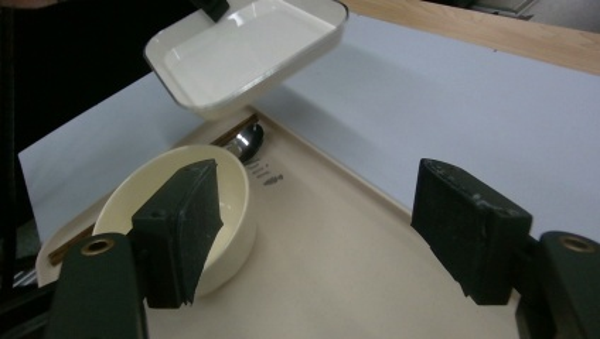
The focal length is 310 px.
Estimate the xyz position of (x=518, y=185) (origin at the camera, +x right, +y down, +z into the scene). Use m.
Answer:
(0.170, 0.013, 0.236)

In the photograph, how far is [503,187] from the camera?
23.9 centimetres

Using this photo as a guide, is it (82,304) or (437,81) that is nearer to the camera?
(82,304)

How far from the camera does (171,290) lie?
69 millimetres

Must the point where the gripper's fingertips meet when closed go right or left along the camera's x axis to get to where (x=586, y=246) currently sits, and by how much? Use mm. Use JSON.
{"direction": "right", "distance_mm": 50}

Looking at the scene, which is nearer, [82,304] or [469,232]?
[82,304]

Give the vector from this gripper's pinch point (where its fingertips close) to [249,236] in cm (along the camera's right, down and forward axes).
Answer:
(-4.4, 4.1, 10.5)

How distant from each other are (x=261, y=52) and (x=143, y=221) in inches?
9.41

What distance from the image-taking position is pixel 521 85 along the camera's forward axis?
298 millimetres

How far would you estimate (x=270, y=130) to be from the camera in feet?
1.105

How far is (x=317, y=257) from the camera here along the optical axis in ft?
0.777

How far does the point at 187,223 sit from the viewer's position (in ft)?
0.238

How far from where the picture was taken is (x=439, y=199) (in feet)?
0.286

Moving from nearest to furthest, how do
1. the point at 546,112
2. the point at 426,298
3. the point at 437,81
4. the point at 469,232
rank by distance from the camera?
the point at 469,232 < the point at 426,298 < the point at 546,112 < the point at 437,81

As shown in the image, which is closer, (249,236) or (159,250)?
(159,250)

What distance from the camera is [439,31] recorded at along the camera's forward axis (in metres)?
0.411

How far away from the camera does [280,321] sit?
0.215 metres

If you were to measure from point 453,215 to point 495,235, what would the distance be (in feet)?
0.045

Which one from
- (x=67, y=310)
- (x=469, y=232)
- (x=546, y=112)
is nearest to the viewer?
(x=67, y=310)

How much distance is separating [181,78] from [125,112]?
0.221 meters

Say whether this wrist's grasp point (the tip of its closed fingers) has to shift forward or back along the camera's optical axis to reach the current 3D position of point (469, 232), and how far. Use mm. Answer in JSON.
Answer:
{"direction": "back", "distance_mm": 37}

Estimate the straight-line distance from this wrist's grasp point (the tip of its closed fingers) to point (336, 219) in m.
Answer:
0.146

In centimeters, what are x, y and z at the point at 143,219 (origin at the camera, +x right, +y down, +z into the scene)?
(-3.4, 1.1, 6.7)

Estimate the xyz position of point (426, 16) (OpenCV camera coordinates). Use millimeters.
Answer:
(186, -224, 446)

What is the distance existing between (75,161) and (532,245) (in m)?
0.475

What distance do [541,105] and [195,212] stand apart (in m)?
0.325
